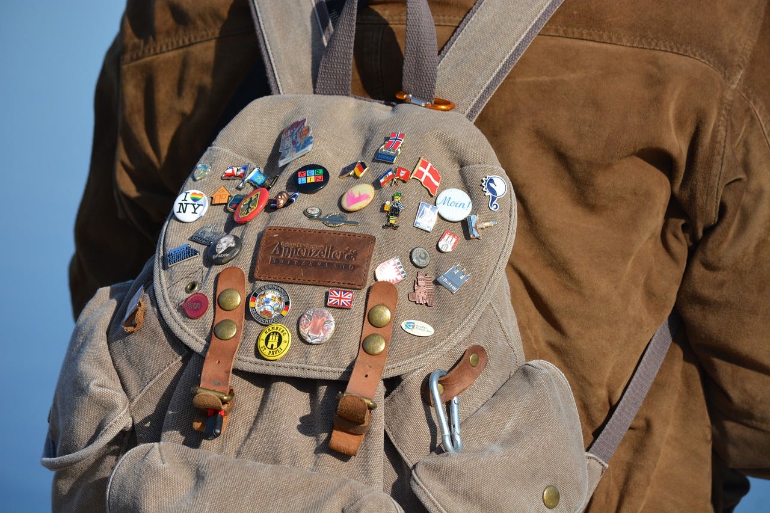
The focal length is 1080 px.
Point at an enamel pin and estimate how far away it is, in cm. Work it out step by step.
Position in the image: (295, 142)
Edge pixels: (282, 166), (307, 119)
Size in pixels = √((307 − 282)² + (166 − 119)²) = 53 px
True size ≈ 3.9 cm
Depth = focal length × true size / size in pixels = 1080 × 3.9 / 53 = 79.5 cm
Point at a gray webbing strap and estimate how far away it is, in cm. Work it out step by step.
Position in the image: (634, 390)
Edge pixels: (599, 457), (676, 315)
Size in pixels = √((676 − 599)² + (457 − 315)²) = 162 px
True size ≈ 13.3 cm
Depth = focal length × true size / size in pixels = 1080 × 13.3 / 162 = 88.7 cm
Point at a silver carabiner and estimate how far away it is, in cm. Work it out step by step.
Position in the image: (441, 414)
Edge pixels: (434, 370), (456, 452)
Size in pixels = √((456 − 434)² + (452 − 370)²) = 85 px
True size ≈ 5.7 cm
Depth = focal length × true size / size in pixels = 1080 × 5.7 / 85 = 72.4 cm
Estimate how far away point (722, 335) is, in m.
0.880
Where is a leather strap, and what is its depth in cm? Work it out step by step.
Position in the image: (364, 376)
Edge pixels: (344, 454), (389, 282)
Size in pixels = √((389 − 344)² + (454 − 282)²) = 178 px
True size ≈ 11.7 cm
Depth = focal length × true size / size in pixels = 1080 × 11.7 / 178 = 71.0 cm
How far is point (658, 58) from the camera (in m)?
0.804
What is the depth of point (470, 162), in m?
0.777
